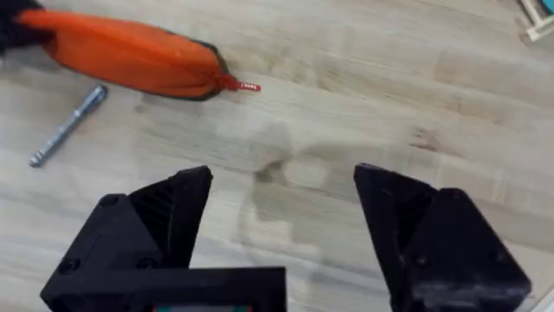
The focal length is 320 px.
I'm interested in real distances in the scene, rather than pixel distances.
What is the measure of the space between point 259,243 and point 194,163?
0.136 meters

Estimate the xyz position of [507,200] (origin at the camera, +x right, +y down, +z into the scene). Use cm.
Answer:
(29.4, 6.4, 40.9)

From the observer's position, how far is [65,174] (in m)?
0.427

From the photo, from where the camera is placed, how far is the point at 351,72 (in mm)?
421

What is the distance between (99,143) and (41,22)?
0.511ft

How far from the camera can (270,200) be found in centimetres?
41.8

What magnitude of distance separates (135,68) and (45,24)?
0.337 feet

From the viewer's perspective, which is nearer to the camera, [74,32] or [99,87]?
[74,32]

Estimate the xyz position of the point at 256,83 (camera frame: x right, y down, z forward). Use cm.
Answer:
(-3.2, -9.1, 42.4)

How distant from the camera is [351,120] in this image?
41.9 centimetres

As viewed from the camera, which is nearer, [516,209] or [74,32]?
[74,32]

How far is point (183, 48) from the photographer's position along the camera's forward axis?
1.176 ft

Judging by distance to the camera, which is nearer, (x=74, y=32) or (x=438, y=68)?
(x=74, y=32)

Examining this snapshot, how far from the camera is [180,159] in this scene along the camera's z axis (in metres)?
0.423

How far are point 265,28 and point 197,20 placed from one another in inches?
3.65

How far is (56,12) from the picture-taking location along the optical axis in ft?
1.112

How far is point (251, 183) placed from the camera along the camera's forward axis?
41.9cm

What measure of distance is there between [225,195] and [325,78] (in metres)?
0.204

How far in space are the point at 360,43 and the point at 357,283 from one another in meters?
0.316

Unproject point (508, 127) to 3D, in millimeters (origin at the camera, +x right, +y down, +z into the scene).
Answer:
(297, -31, 412)

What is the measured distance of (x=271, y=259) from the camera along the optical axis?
0.415 metres
